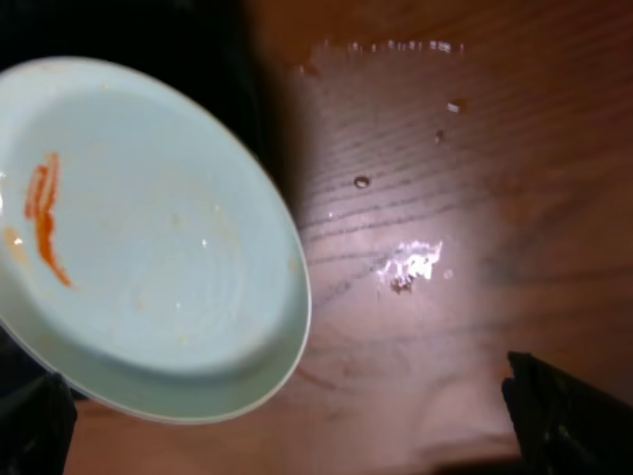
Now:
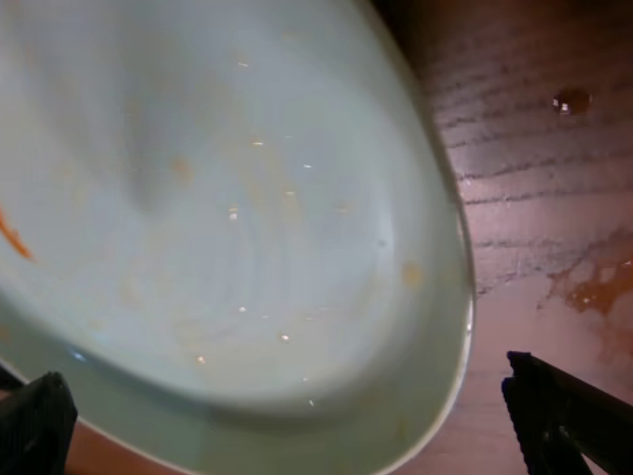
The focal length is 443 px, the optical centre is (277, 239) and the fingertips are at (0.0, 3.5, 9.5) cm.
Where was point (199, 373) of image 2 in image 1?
[183, 351]
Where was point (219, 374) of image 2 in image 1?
[197, 351]
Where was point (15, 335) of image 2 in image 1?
[55, 344]
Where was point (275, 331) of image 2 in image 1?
[228, 313]
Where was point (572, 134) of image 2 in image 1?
[366, 196]
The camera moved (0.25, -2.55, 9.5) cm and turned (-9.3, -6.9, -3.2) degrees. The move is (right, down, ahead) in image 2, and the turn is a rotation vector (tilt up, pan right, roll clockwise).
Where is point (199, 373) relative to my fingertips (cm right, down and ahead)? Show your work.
Match in image 1: (183, 351)
Lens distortion: small
With the camera's turn undone = (183, 351) rotated by (9.3, 6.9, 3.2) degrees = (236, 272)
Shift in y = 272 - 373 = -101 px
Pixels from centre = 272 - 239 = 33 px
Depth = (focal length * move down - pixels from centre * move ahead) / shift = (443 * (-2.55) - 33 * 9.5) / (-101) = (-1129.65 - 313.5) / (-101) = -1443.15 / (-101) = 14.3 cm
Right of the camera = (x - centre x) * depth / focal length = (199 - 277) * 14.3 / 443 = -2.5 cm
Down from the camera = (y - centre y) * depth / focal length = (373 - 239) * 14.3 / 443 = 4.3 cm
From the fingertips = (right, down, depth) - fingertips = (-2.5, 4.3, 14.3) - (0.0, 3.5, 9.5) = (-2.5, 0.8, 4.8) cm
Is that point where the fingertips would close? no
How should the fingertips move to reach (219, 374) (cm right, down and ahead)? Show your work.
Match in image 1: (197, 351)
Lens distortion: small
With the camera's turn undone = (197, 351) rotated by (9.3, 6.9, 3.2) degrees = (249, 273)
Shift in y = 273 - 374 = -101 px
Pixels from centre = 273 - 239 = 34 px
Depth = (focal length * move down - pixels from centre * move ahead) / shift = (443 * (-2.55) - 34 * 9.5) / (-101) = (-1129.65 - 323) / (-101) = -1452.65 / (-101) = 14.4 cm
Right of the camera = (x - centre x) * depth / focal length = (219 - 277) * 14.4 / 443 = -1.9 cm
Down from the camera = (y - centre y) * depth / focal length = (374 - 239) * 14.4 / 443 = 4.4 cm
From the fingertips = (right, down, depth) - fingertips = (-1.9, 4.4, 14.4) - (0.0, 3.5, 9.5) = (-1.9, 0.9, 4.9) cm
Is that point where the fingertips would close? no
